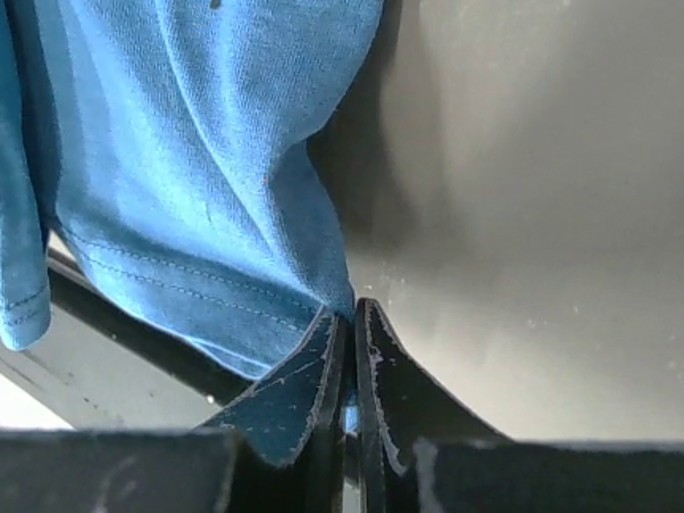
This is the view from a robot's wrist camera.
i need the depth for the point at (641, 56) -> 97mm.
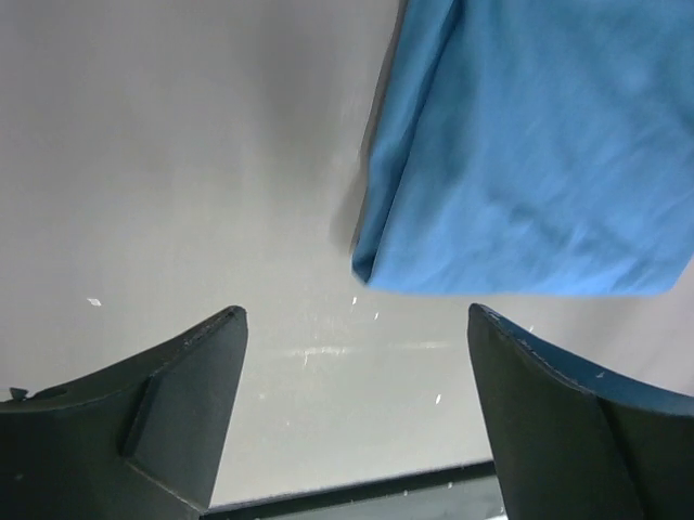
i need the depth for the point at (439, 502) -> 461mm.
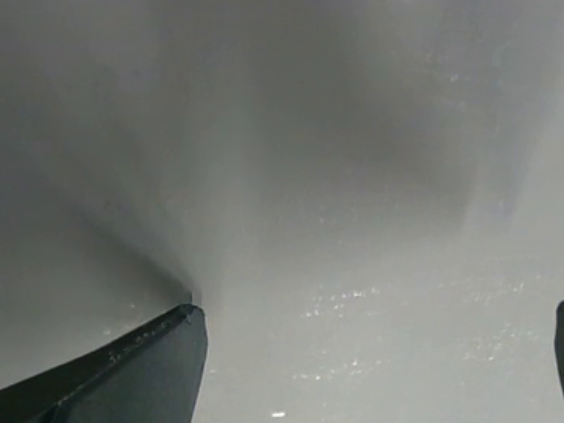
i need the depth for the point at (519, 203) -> 161mm.
